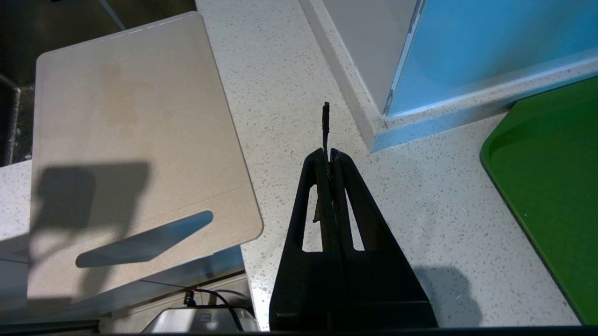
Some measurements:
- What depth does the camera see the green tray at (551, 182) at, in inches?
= 13.2
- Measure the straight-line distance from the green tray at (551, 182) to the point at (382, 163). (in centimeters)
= 19.0
